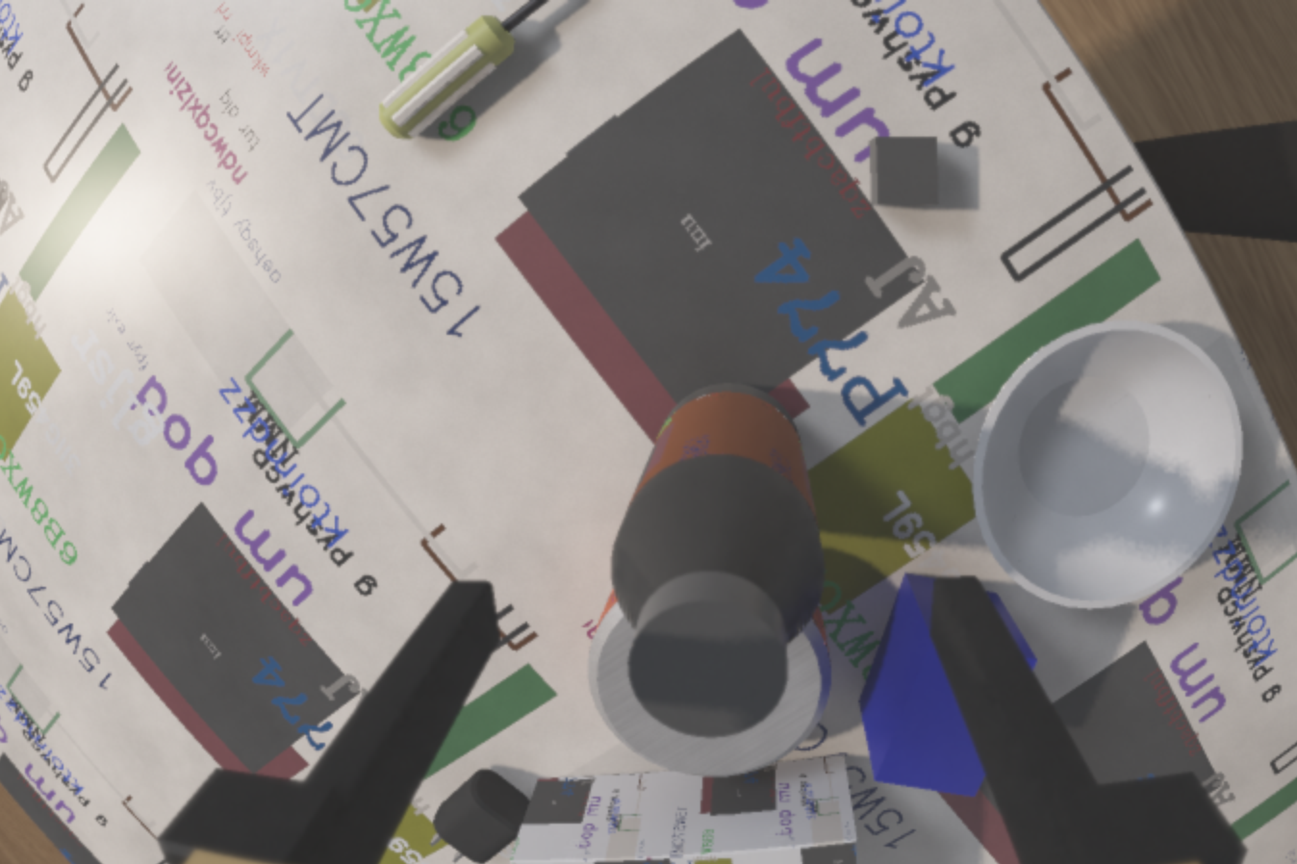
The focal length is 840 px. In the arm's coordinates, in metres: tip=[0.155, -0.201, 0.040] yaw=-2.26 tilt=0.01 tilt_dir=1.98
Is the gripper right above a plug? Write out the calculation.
Plug: pixel (480, 816)
Going straight down, the gripper lands at: (719, 532)
Offset right in the picture ~ -0.107 m
Offset up in the picture ~ -0.150 m
Picture right, in the arm's axes = (cos(yaw), sin(yaw)) = (cos(-2.26), sin(-2.26)) = (-0.636, -0.772)
Picture up, in the arm's axes = (-sin(yaw), cos(yaw)) = (0.772, -0.636)
Move = offset right * picture right + offset up * picture up = -0.107 * (-0.636, -0.772) + (-0.150) * (0.772, -0.636) = (-0.048, 0.178) m
Goal = tip + move = (0.155, -0.201) + (-0.048, 0.178) = (0.107, -0.023) m
Length of the move = sqrt((-0.048)**2 + 0.178**2) = 0.184 m
Lined up (within 0.02 m)? 0.184 >= 0.02, so no
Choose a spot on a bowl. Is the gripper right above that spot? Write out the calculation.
Bowl: pixel (1107, 464)
Going straight down, the gripper lands at: (719, 532)
Offset right in the picture ~ 0.138 m
Offset up in the picture ~ -0.010 m (as if seen from straight overhead; perspective puts the point's pixel above the landing spot)
Picture right, in the arm's axes = (cos(yaw), sin(yaw)) = (cos(-2.26), sin(-2.26)) = (-0.636, -0.772)
Picture up, in the arm's axes = (-sin(yaw), cos(yaw)) = (0.772, -0.636)
Move = offset right * picture right + offset up * picture up = 0.138 * (-0.636, -0.772) + (-0.010) * (0.772, -0.636) = (-0.095, -0.100) m
Goal = tip + move = (0.155, -0.201) + (-0.095, -0.100) = (0.060, -0.301) m
Length of the move = sqrt((-0.095)**2 + (-0.100)**2) = 0.138 m
Lined up (within 0.02 m)? 0.138 >= 0.02, so no
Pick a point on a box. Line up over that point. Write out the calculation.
Box: pixel (693, 838)
Going straight down, the gripper lands at: (719, 532)
Offset right in the picture ~ -0.016 m
Offset up in the picture ~ -0.139 m
Picture right, in the arm's axes = (cos(yaw), sin(yaw)) = (cos(-2.26), sin(-2.26)) = (-0.636, -0.772)
Picture up, in the arm's axes = (-sin(yaw), cos(yaw)) = (0.772, -0.636)
Move = offset right * picture right + offset up * picture up = -0.016 * (-0.636, -0.772) + (-0.139) * (0.772, -0.636) = (-0.097, 0.101) m
Goal = tip + move = (0.155, -0.201) + (-0.097, 0.101) = (0.058, -0.100) m
Length of the move = sqrt((-0.097)**2 + 0.101**2) = 0.140 m
Already lined up (within 0.02 m)? 0.140 >= 0.02, so no
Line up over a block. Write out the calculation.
Block: pixel (920, 701)
Going straight down, the gripper lands at: (719, 532)
Offset right in the picture ~ 0.061 m
Offset up in the picture ~ -0.074 m
Picture right, in the arm's axes = (cos(yaw), sin(yaw)) = (cos(-2.26), sin(-2.26)) = (-0.636, -0.772)
Picture up, in the arm's axes = (-sin(yaw), cos(yaw)) = (0.772, -0.636)
Move = offset right * picture right + offset up * picture up = 0.061 * (-0.636, -0.772) + (-0.074) * (0.772, -0.636) = (-0.096, 0.000) m
Goal = tip + move = (0.155, -0.201) + (-0.096, 0.000) = (0.059, -0.201) m
Length of the move = sqrt((-0.096)**2 + 0.000**2) = 0.096 m
Already lined up (within 0.02 m)? 0.096 >= 0.02, so no
